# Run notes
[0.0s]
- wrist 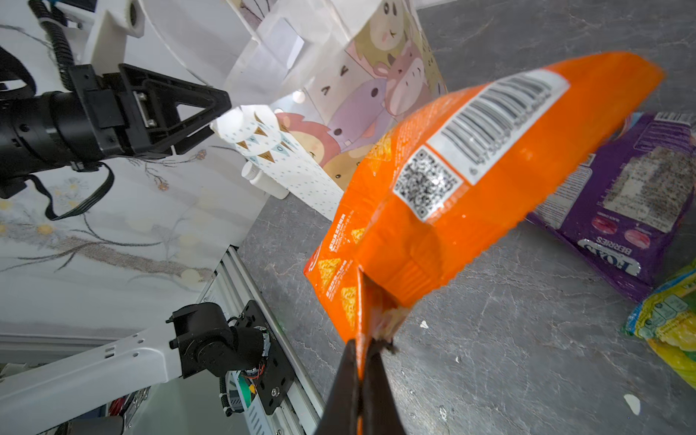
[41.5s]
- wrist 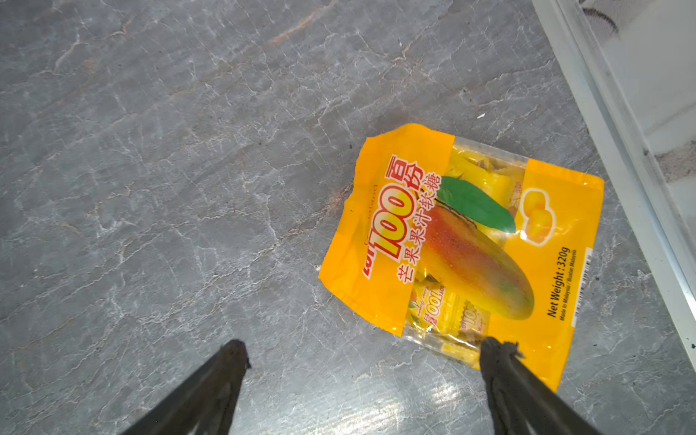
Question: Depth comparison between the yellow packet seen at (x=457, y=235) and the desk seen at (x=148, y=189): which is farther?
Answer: The desk.

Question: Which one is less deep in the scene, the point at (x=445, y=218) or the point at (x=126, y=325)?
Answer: The point at (x=445, y=218).

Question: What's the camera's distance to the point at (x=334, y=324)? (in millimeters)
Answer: 219 millimetres.

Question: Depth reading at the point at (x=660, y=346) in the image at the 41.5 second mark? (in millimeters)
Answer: 200 millimetres.

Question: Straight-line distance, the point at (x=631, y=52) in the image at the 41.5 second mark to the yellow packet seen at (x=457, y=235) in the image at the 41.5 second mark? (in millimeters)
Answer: 304 millimetres.

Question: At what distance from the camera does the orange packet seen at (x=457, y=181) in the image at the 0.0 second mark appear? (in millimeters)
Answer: 74 millimetres.

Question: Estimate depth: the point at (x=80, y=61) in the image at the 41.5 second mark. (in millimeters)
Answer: 267 millimetres.

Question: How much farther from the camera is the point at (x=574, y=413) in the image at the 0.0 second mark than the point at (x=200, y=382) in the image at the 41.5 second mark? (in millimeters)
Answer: 138 millimetres.

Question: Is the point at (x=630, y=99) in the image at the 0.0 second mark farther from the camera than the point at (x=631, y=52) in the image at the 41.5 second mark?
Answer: No.

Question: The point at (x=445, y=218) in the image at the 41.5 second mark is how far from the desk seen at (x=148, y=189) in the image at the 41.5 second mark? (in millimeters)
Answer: 263 millimetres.

